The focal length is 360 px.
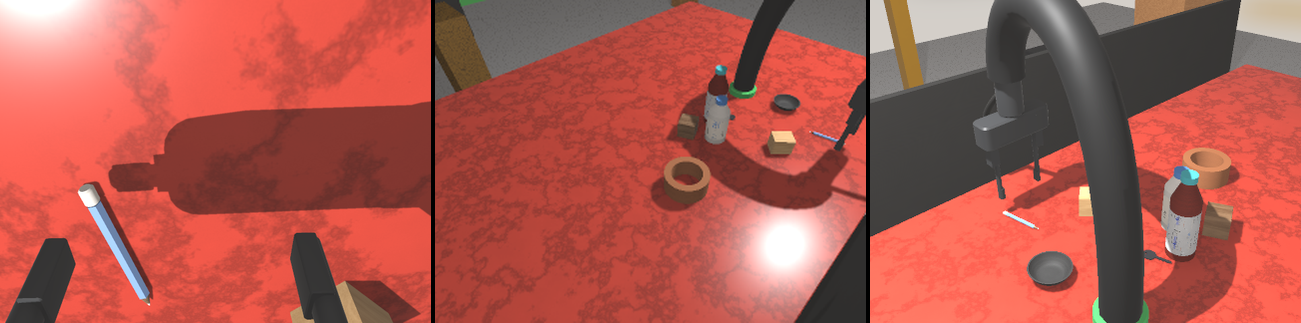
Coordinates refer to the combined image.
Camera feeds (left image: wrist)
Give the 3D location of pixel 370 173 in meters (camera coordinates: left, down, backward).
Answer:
(-0.076, 0.006, -0.178)

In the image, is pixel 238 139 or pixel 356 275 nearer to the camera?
pixel 238 139

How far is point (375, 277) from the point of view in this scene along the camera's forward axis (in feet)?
0.741

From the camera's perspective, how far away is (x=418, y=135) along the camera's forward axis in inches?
6.55

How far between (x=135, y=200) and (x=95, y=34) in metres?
0.082

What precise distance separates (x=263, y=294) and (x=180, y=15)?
0.175 metres

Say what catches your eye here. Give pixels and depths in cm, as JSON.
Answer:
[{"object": "pencil", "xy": [113, 239], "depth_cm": 18.5}]

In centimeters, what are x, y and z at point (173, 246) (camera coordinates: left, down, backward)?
(2.3, 4.7, -20.1)

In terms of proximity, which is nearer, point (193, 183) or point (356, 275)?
point (193, 183)

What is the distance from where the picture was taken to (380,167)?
0.176m

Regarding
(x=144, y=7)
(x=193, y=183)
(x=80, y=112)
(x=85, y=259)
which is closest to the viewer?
(x=144, y=7)

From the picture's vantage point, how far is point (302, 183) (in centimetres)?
17.9

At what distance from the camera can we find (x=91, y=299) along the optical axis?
22.4 cm

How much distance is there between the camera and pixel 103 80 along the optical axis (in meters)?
0.144

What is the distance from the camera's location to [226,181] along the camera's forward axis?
0.176 meters

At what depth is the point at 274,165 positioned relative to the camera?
172 millimetres

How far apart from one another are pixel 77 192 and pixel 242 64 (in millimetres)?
100

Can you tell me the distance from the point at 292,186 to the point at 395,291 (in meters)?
0.120
